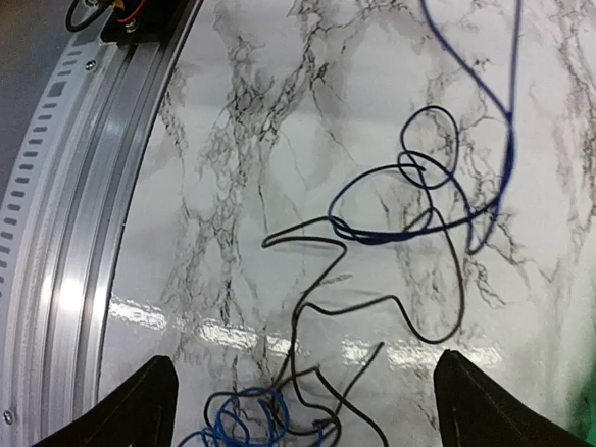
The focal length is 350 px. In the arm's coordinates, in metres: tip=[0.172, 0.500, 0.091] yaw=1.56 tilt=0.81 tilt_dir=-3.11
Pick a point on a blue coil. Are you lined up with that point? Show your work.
Blue coil: pixel (241, 421)
Going straight down, the gripper lands at: (313, 355)
Offset right in the picture: about -0.038 m
Offset up in the picture: about -0.037 m
Picture right, in the arm's axes = (cos(yaw), sin(yaw)) = (cos(1.56), sin(1.56)) = (0.011, 1.000)
Picture up, in the arm's axes = (-sin(yaw), cos(yaw)) = (-1.000, 0.011)
Move = offset right * picture right + offset up * picture up = -0.038 * (0.011, 1.000) + (-0.037) * (-1.000, 0.011) = (0.037, -0.038) m
Goal = tip + move = (0.172, 0.500) + (0.037, -0.038) = (0.209, 0.462) m
Length of the move = sqrt(0.037^2 + (-0.038)^2) = 0.053 m
Lined up (within 0.02 m)? 0.053 >= 0.02, so no
